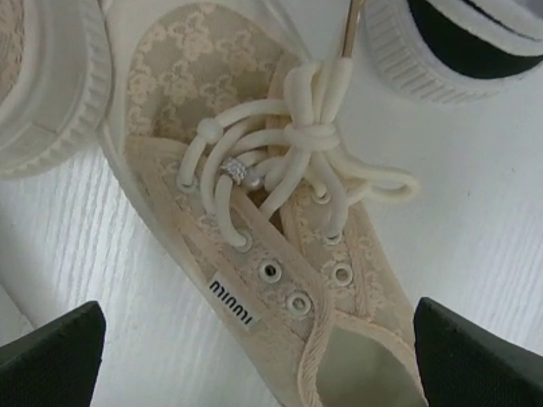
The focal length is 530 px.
Q: Please compare point (366, 357) and point (458, 11) and say which is nearer to the camera.
Options: point (458, 11) | point (366, 357)
A: point (458, 11)
Q: I'm trying to tell which is farther from the camera, point (308, 253) or point (235, 366).
Options: point (235, 366) | point (308, 253)
A: point (235, 366)
Q: what's the real distance point (235, 366) to point (62, 24)
Options: 97 mm | 28 mm | 52 mm | 182 mm
A: 182 mm
Q: Work out how far point (62, 24) is from the camera's viewpoint.
Options: 335 mm | 168 mm
A: 168 mm
Q: What's the spatial distance between point (308, 253) and point (458, 11)?
Options: 98 mm | 285 mm | 167 mm
A: 98 mm
